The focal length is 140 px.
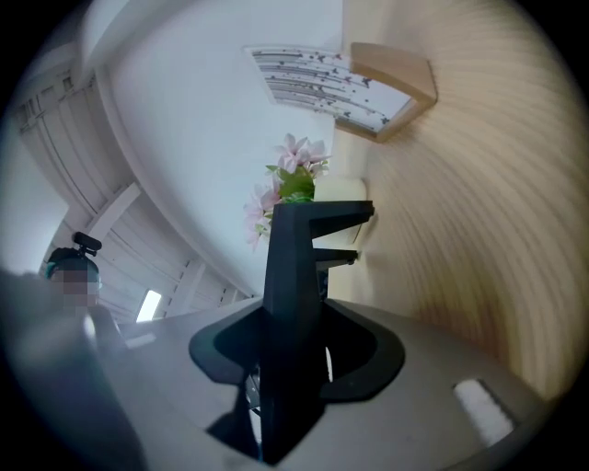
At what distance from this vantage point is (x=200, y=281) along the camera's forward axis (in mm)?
2538

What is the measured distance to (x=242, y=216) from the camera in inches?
51.49

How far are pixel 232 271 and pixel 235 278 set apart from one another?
0.481 metres

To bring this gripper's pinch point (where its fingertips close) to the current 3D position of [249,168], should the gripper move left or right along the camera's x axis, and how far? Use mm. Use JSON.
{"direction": "left", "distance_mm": 327}

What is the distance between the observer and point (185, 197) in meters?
1.184

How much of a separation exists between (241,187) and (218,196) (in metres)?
0.289

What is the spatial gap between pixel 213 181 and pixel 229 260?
161.7 cm

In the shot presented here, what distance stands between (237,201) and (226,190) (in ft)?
0.447

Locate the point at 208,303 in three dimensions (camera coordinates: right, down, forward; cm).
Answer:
(-213.9, 170.6, 279.4)

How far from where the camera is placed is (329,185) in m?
0.186

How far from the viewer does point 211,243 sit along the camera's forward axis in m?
1.859

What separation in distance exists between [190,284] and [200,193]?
1705mm

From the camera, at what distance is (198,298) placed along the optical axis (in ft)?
8.048

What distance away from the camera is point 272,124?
0.657 metres

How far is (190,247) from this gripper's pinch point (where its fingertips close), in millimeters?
2527

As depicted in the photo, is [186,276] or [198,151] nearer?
[198,151]

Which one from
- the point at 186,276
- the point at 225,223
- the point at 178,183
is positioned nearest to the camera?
the point at 178,183

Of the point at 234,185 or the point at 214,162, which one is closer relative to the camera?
the point at 214,162

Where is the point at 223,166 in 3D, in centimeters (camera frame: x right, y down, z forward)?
(-54.7, -48.7, 89.5)

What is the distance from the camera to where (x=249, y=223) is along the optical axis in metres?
0.210

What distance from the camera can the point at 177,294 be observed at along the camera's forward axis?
1769 millimetres

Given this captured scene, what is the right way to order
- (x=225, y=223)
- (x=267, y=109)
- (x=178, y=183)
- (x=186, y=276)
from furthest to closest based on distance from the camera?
1. (x=186, y=276)
2. (x=225, y=223)
3. (x=178, y=183)
4. (x=267, y=109)

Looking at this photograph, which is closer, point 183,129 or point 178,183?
point 183,129

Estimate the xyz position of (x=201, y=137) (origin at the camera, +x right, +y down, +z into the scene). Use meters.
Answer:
(-0.654, -0.643, 0.722)

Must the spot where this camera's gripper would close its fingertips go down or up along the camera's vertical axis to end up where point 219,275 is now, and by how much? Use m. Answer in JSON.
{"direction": "down", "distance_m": 0.918}

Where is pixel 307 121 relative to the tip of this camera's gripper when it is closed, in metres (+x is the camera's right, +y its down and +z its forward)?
(0.062, -0.644, 0.522)

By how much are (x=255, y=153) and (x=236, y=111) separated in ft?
0.903
